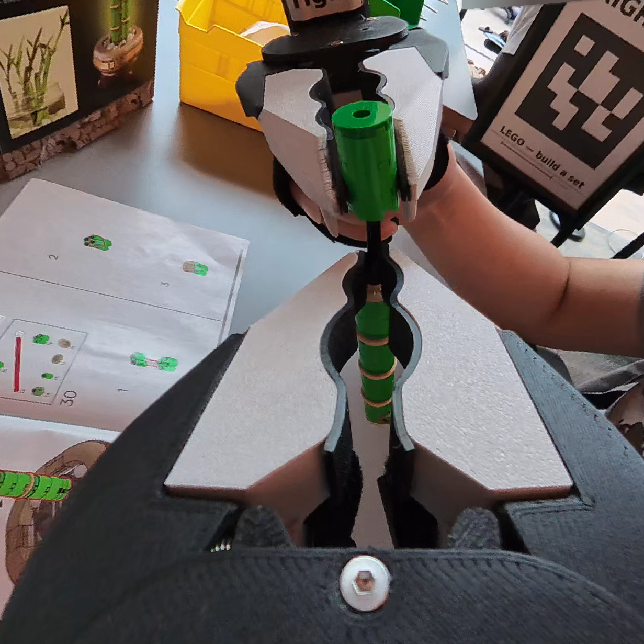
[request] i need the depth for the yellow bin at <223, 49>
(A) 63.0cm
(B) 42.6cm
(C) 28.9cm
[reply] B
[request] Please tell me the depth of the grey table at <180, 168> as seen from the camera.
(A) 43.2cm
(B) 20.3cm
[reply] A
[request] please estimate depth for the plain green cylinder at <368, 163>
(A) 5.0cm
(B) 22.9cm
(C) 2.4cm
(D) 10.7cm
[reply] D
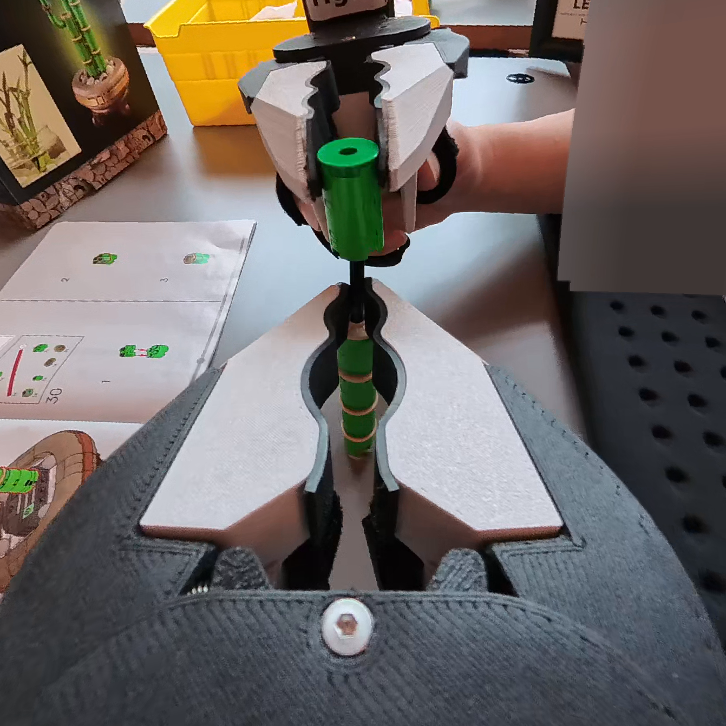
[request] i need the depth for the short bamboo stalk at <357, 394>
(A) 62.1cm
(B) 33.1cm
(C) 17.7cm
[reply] C
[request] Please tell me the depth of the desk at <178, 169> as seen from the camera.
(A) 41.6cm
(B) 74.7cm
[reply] A
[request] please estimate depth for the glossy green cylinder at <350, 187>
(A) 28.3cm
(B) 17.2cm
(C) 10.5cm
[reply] C
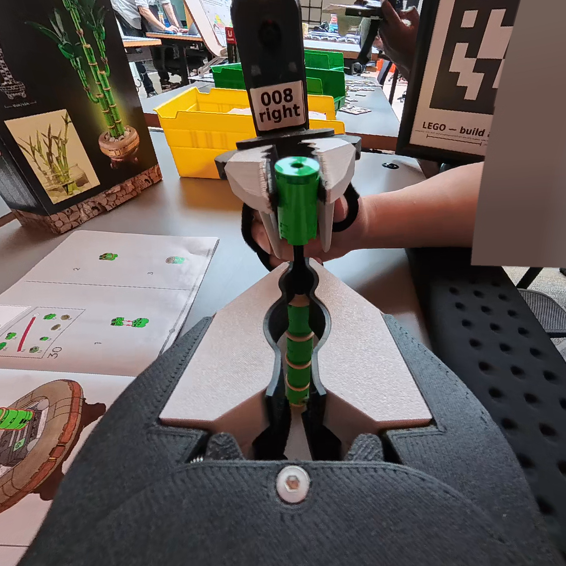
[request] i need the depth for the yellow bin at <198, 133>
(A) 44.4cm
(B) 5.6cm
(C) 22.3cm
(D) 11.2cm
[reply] A
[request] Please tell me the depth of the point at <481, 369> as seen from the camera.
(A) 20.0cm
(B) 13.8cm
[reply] A
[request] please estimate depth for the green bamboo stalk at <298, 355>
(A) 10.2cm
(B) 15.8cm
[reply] B
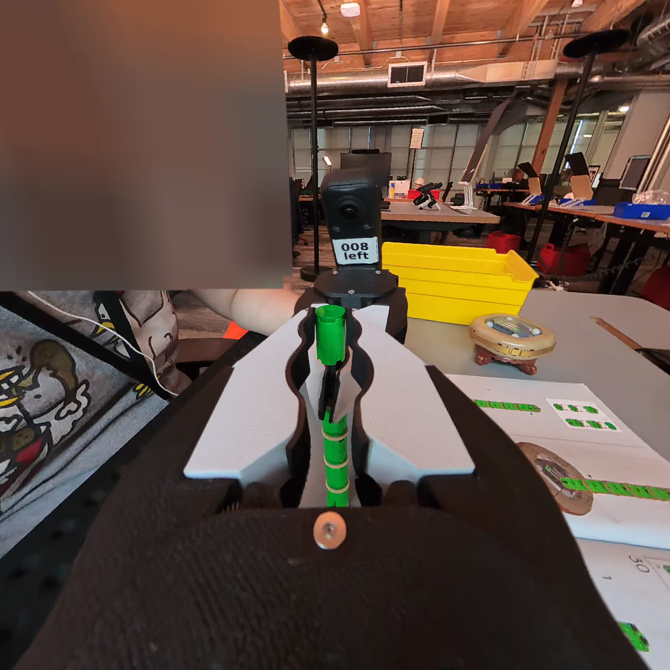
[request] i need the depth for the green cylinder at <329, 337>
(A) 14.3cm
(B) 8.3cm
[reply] A
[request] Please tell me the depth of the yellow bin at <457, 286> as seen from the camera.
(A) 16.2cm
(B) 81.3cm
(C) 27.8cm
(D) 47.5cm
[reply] D
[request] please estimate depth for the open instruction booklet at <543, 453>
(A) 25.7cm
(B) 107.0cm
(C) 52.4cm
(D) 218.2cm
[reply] A
